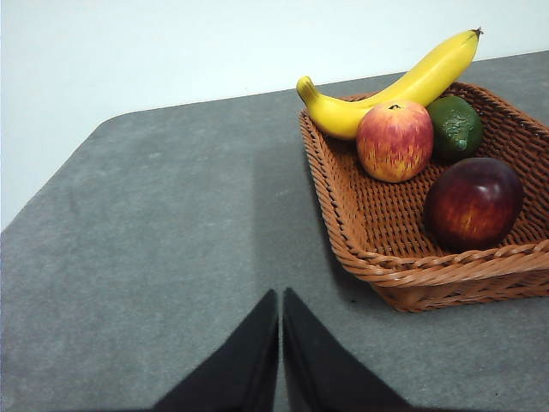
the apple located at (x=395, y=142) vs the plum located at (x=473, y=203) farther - the apple
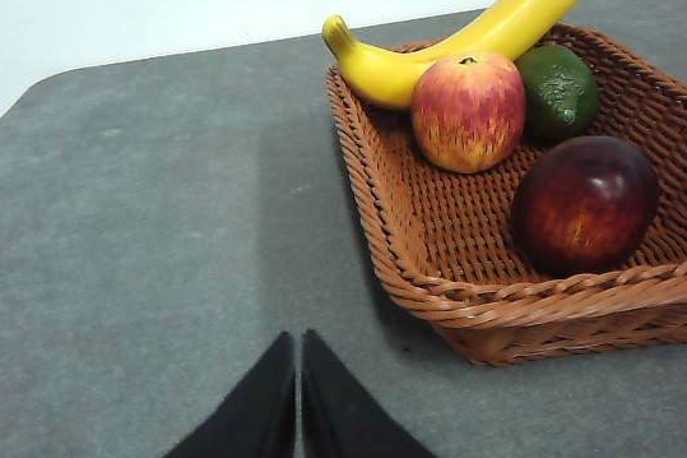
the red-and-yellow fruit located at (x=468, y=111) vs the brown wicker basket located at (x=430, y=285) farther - the red-and-yellow fruit
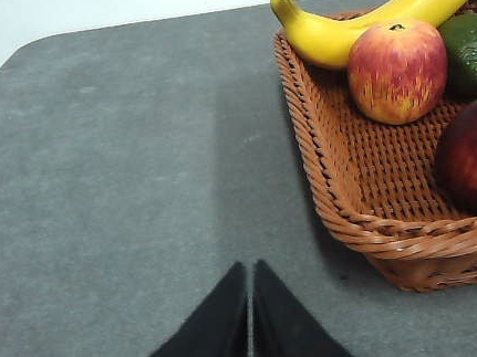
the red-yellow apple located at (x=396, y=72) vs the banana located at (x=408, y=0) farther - the banana
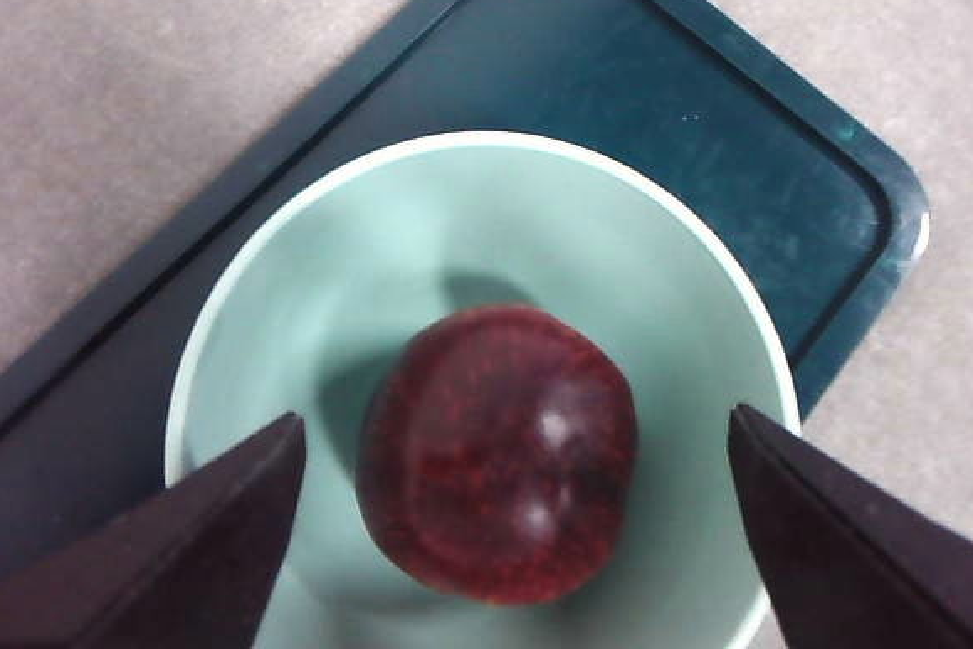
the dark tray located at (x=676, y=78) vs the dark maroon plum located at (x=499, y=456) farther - the dark tray
